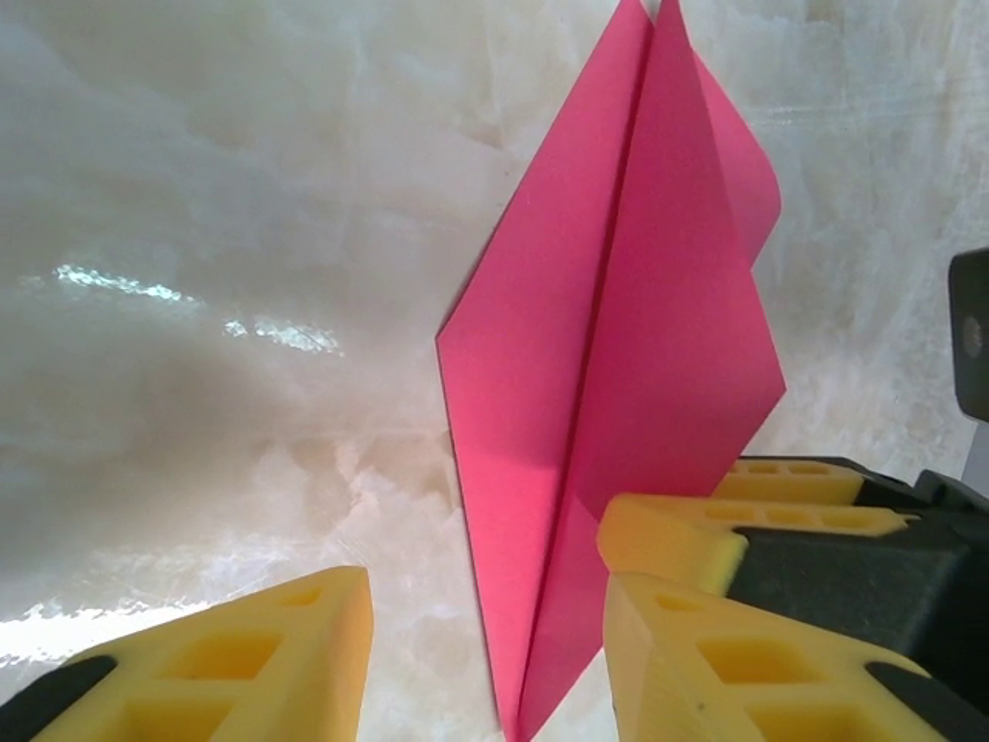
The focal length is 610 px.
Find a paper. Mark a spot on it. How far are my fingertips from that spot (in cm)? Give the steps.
Where the fingertips would meet: pixel (489, 598), depth ≈ 9.4 cm
Paper: pixel (609, 364), depth ≈ 16.0 cm
Ahead = object depth − fingertip depth = 16.0 − 9.4 = 6.6 cm
Right of the fingertips ≈ 3.2 cm
Down from the fingertips ≈ -3.7 cm
Total distance = √(ahead² + right² + down²) = √(6.6² + 3.2² + (-3.7)²) = 8.2 cm
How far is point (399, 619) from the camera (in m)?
0.146
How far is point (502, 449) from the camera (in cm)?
15.6
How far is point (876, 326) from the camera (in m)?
0.317
